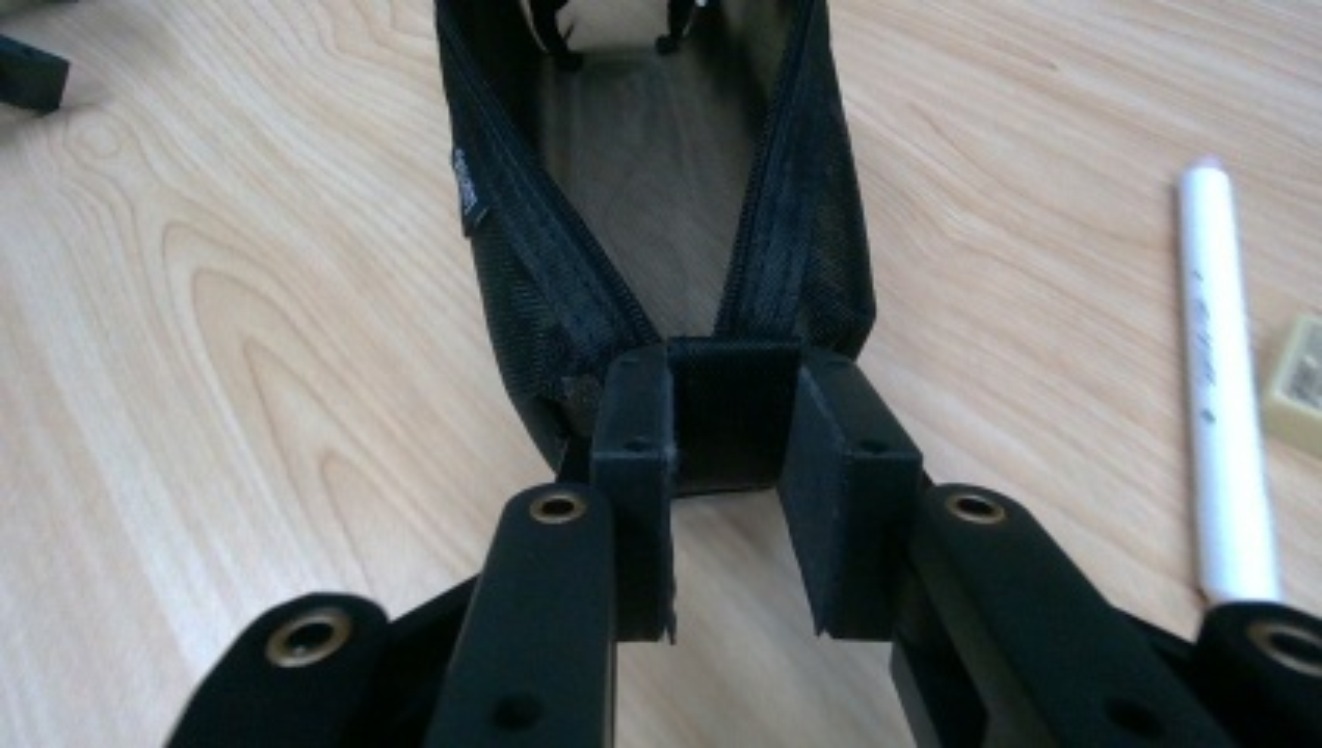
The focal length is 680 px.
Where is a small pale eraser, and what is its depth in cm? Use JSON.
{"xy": [1292, 394], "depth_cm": 16.0}
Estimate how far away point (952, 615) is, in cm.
6.3
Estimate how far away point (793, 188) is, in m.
0.118
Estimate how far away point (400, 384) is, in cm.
18.6
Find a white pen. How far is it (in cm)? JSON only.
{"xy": [1236, 543], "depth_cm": 14.2}
